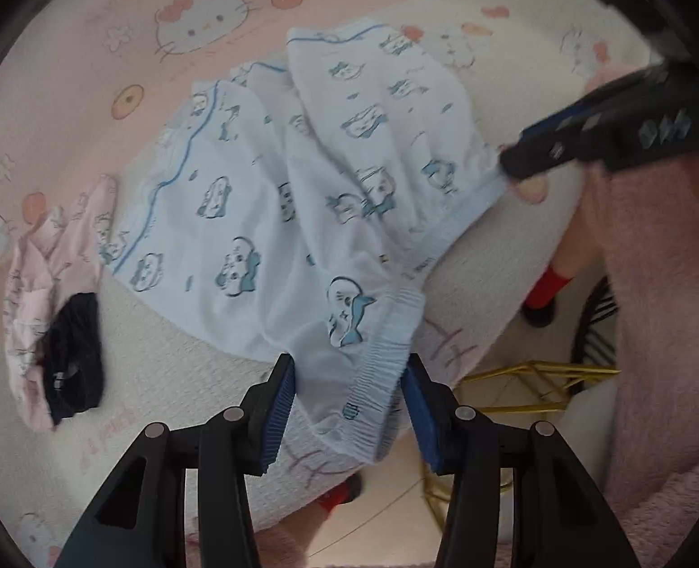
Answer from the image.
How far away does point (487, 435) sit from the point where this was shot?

Around 0.060 meters.

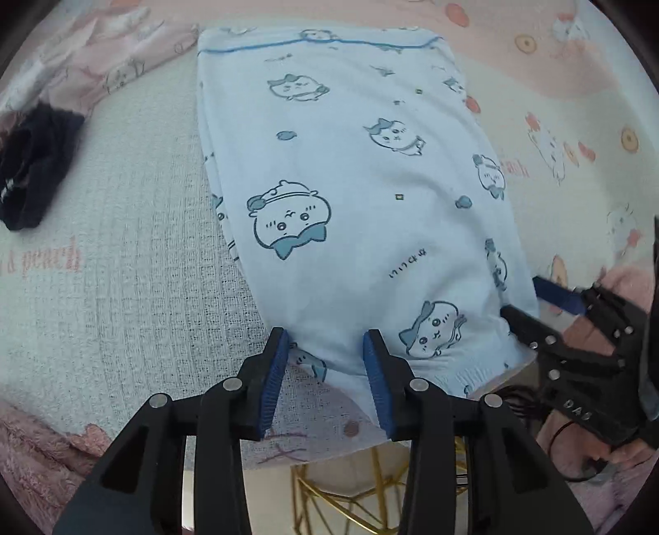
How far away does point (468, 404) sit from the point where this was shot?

Around 0.067 meters.

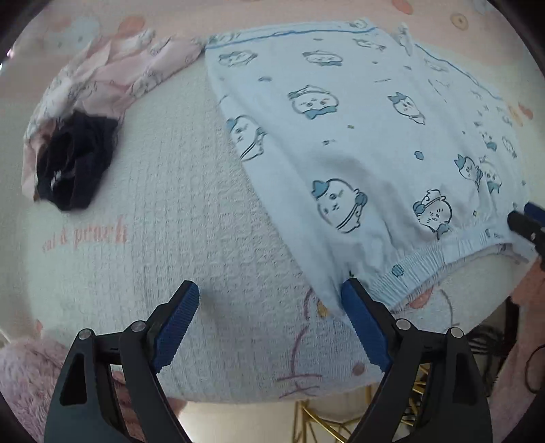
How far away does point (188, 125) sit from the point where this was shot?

Around 0.158 meters.

